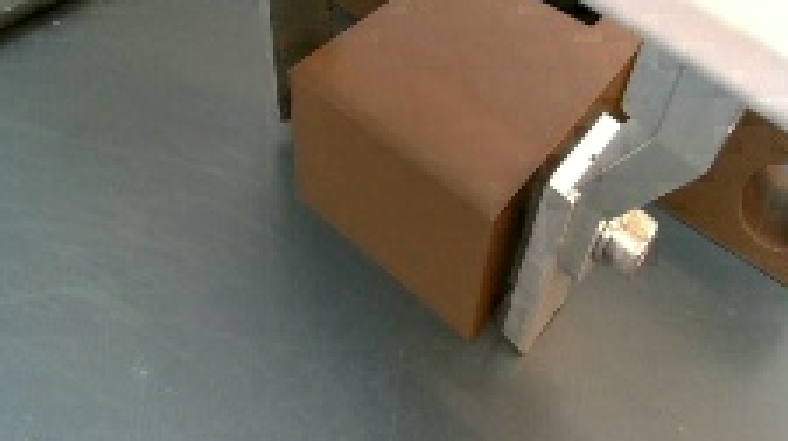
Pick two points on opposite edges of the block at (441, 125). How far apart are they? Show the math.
Real size ≈ 5.8 cm
Edges: (316, 56), (534, 177)
Apparent size = √((534 - 316)² + (177 - 56)²) = 249 px
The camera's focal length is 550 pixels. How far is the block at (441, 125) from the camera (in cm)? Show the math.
Depth = focal length × real size / apparent size = 550 × 5.8 / 249 = 12.8 cm
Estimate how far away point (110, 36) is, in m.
0.198
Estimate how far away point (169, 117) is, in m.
0.174
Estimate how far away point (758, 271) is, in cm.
14.2
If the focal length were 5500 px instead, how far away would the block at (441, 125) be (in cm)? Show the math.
Depth = focal length × real size / apparent size = 5500 × 5.8 / 249 = 128.1 cm
